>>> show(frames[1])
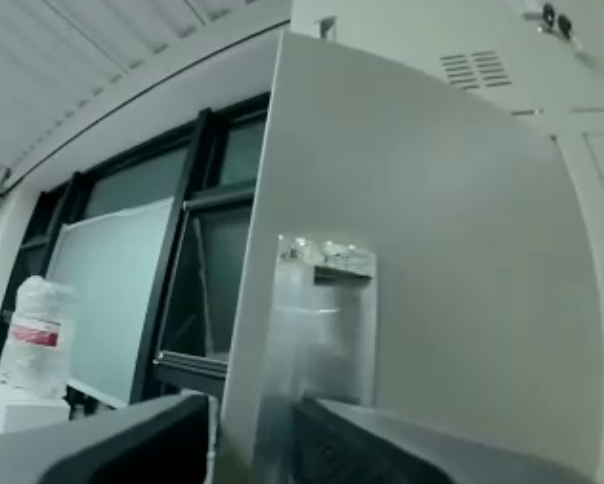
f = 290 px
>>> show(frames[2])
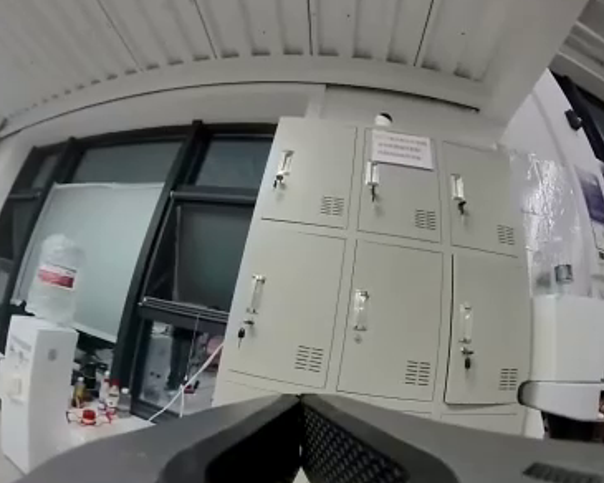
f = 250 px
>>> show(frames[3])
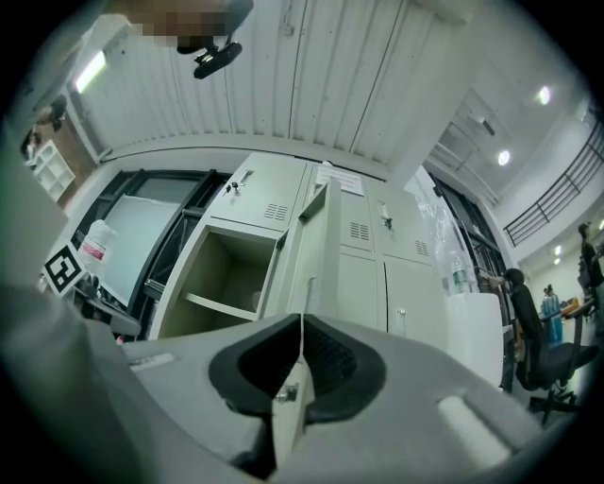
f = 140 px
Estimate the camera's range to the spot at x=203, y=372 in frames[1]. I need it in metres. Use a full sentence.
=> The depth of the spot at x=203, y=372 in frames[1] is 1.03 meters.
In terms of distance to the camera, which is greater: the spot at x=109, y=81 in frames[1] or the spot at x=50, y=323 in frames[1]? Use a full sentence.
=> Looking at the spot at x=109, y=81 in frames[1] and the spot at x=50, y=323 in frames[1], the one further back is the spot at x=109, y=81 in frames[1].
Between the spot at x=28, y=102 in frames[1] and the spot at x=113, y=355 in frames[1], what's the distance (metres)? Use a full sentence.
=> The Euclidean distance from the spot at x=28, y=102 in frames[1] to the spot at x=113, y=355 in frames[1] measures 2.39 meters.
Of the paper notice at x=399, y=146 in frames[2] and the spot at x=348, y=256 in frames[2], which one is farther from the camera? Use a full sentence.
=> Of the spot at x=348, y=256 in frames[2] and the paper notice at x=399, y=146 in frames[2], the one sitting further away is the paper notice at x=399, y=146 in frames[2].
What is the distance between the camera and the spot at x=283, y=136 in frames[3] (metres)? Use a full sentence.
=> The spot at x=283, y=136 in frames[3] appears at a camera distance of 1.45 meters.
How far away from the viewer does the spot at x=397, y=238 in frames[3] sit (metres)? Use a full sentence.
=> The camera sees the spot at x=397, y=238 in frames[3] at a depth of 0.48 meters.
